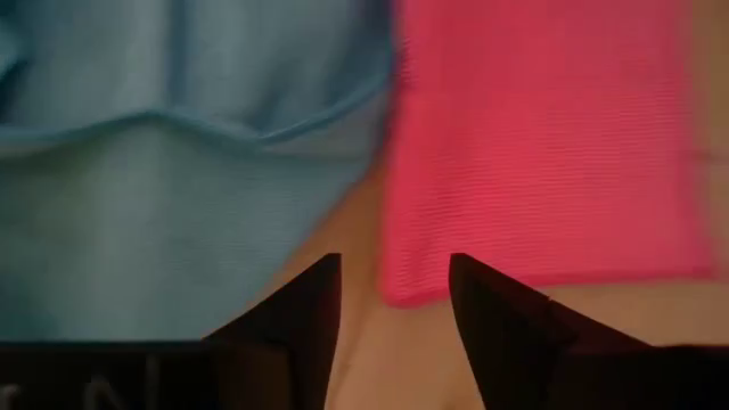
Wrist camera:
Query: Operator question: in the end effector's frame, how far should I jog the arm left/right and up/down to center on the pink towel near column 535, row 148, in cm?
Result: You'd move 6.5 cm to the right and 2.4 cm up.
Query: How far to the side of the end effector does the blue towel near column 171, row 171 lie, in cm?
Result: Approximately 8.3 cm to the left.
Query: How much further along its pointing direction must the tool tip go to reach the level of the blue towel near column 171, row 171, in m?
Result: 0.036 m in the pointing direction.
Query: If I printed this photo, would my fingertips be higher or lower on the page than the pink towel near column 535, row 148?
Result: In the photo, the fingertips appear lower than the pink towel near column 535, row 148.
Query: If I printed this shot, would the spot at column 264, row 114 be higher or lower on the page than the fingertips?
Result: The spot at column 264, row 114 is higher in the shot.
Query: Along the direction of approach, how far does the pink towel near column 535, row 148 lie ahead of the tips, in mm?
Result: Approximately 67 mm.
